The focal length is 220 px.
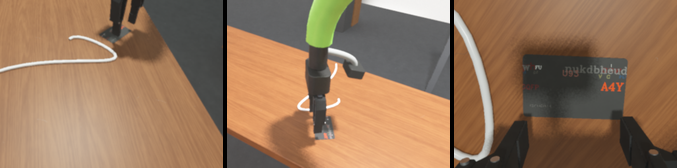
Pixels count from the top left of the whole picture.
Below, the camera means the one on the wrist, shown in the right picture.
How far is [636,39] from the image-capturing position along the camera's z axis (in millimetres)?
176

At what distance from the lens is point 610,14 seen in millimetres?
171

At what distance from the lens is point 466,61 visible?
186mm

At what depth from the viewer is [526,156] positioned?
208 mm

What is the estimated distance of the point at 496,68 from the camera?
7.36 inches

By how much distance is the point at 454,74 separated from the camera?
190 millimetres

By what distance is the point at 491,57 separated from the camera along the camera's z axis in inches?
7.26

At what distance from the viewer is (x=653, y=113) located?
19.2 centimetres
